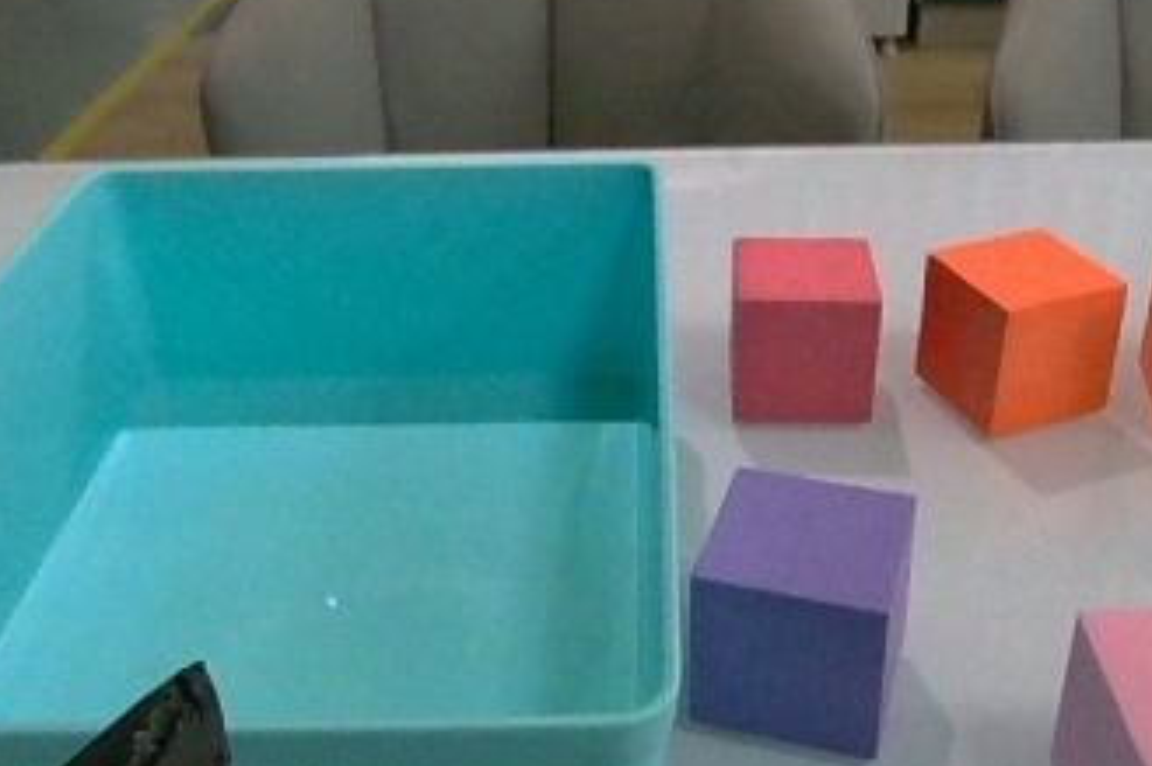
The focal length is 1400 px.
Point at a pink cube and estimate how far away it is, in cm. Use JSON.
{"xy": [807, 295], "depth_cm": 56.2}
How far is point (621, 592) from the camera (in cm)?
49.7
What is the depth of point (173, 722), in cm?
9.1
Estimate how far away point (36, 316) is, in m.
0.518
